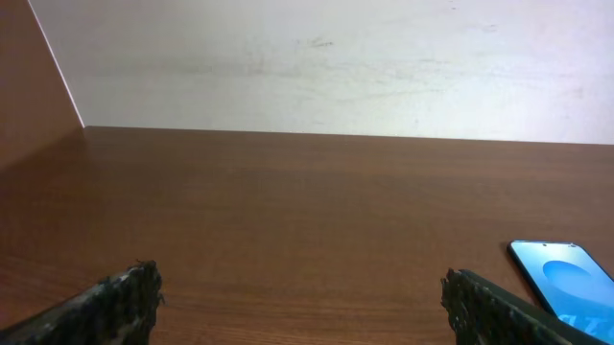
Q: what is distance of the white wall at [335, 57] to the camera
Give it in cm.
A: Roughly 55 centimetres.
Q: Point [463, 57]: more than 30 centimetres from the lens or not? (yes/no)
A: Yes.
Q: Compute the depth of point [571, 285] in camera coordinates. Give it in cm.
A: Roughly 29 centimetres.
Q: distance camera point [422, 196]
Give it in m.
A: Roughly 0.43 metres.
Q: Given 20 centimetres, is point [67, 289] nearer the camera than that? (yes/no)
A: No.
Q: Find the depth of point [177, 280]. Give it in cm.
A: Roughly 31 centimetres.
